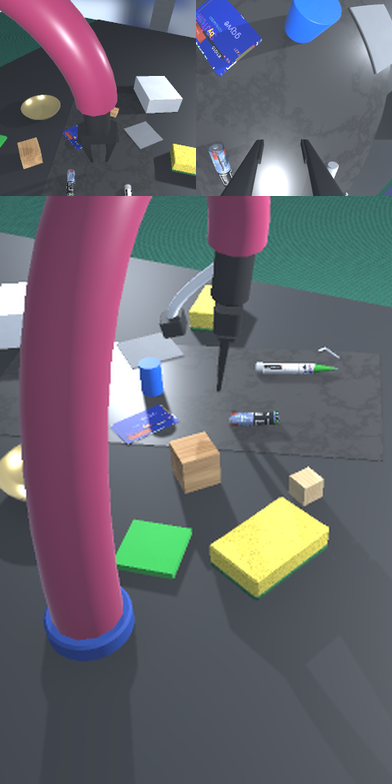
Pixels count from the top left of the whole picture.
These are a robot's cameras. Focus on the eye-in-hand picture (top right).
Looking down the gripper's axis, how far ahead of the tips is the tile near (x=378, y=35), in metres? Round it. 0.05m.
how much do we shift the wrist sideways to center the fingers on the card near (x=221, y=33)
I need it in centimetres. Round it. Left by 6cm.
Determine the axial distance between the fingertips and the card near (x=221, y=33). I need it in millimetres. 33mm.
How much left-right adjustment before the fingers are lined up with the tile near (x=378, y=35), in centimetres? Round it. Right by 13cm.
